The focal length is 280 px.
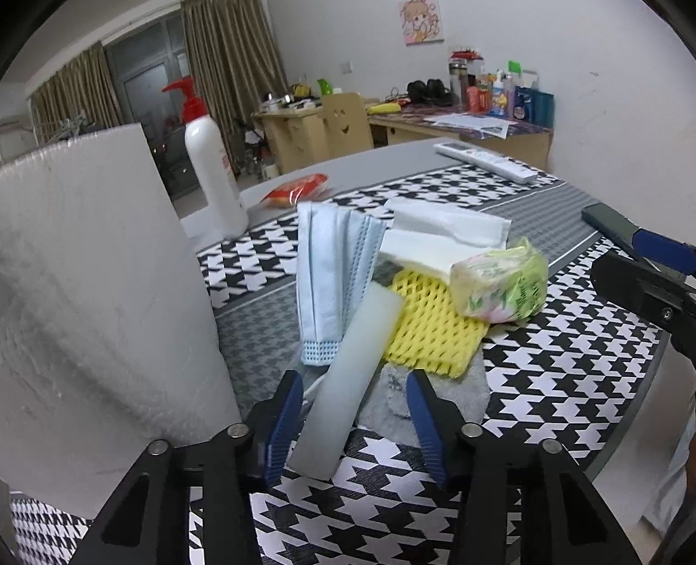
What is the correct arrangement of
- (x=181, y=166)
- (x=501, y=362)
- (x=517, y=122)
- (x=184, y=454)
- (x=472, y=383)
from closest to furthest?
(x=184, y=454) < (x=472, y=383) < (x=501, y=362) < (x=517, y=122) < (x=181, y=166)

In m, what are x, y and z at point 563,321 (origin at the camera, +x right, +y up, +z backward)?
(0.152, -0.024, -0.154)

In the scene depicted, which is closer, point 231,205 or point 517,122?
point 231,205

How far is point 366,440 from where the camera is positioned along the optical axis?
12.5 centimetres

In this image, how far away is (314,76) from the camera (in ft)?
7.276

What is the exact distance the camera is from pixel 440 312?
154mm

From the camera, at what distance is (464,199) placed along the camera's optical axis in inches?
11.70

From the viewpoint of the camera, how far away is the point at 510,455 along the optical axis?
0.058m

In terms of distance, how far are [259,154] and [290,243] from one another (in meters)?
2.837

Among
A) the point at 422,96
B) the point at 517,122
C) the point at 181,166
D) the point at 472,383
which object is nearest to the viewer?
the point at 472,383

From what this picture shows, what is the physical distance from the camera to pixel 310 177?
336 mm

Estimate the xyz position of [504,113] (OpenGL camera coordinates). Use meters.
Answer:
(0.589, 0.663, -0.811)

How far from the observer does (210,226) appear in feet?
1.143

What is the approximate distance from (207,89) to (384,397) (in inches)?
150.10

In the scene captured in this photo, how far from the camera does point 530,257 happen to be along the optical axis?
14.7 cm

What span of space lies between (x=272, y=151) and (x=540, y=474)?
2.936 metres

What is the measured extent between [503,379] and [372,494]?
9.5 cm

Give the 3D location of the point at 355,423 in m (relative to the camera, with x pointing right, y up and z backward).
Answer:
(0.004, -0.073, -0.133)

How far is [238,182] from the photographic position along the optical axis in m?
2.930

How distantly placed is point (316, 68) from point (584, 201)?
2.754m

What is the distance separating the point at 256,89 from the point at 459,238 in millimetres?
3751

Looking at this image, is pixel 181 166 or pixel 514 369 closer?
pixel 514 369

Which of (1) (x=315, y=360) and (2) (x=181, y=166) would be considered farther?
(2) (x=181, y=166)
